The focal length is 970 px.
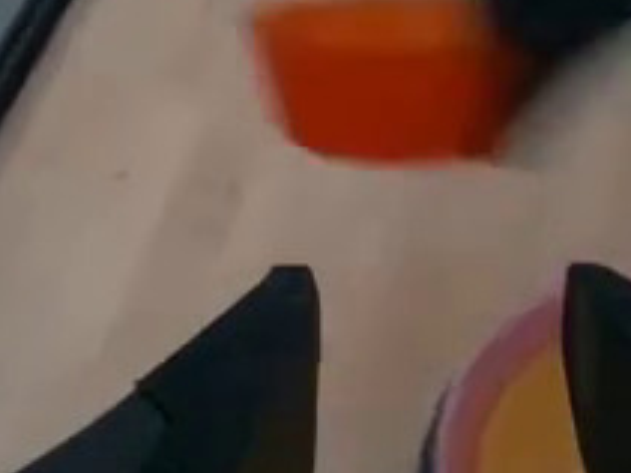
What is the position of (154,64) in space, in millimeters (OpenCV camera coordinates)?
(-102, -110, 614)

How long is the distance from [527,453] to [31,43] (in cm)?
40.8

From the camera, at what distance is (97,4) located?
646 millimetres

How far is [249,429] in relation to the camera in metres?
0.070

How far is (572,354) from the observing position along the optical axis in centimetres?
10.4

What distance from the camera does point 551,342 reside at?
0.421m

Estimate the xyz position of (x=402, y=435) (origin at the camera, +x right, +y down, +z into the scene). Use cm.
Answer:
(4.3, 9.6, 48.1)

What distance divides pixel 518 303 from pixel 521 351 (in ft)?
0.290

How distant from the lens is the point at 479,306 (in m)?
0.503

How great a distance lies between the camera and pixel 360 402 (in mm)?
491

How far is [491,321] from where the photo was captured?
49.7 cm

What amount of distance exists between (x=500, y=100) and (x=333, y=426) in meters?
0.221

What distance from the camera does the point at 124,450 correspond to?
6.7cm

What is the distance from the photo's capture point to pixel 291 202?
1.809ft

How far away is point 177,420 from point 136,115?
544 millimetres

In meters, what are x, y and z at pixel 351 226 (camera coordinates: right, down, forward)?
(0.021, -0.007, 0.538)

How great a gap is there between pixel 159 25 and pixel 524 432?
0.361 metres

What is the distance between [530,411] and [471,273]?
0.110m
